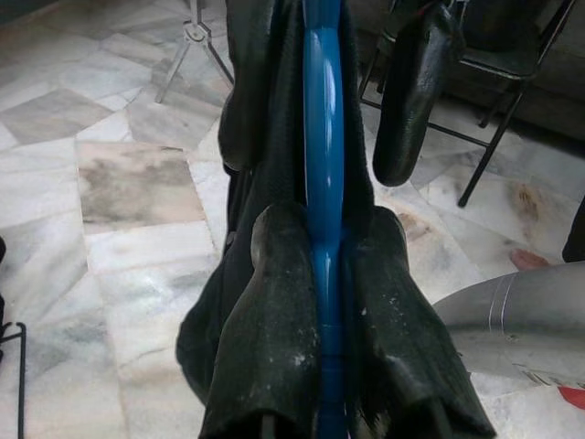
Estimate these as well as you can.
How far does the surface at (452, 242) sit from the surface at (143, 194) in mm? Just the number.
867
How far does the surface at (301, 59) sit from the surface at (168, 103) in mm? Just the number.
1263
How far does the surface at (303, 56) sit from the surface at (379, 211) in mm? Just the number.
43
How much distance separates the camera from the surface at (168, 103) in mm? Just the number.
1221
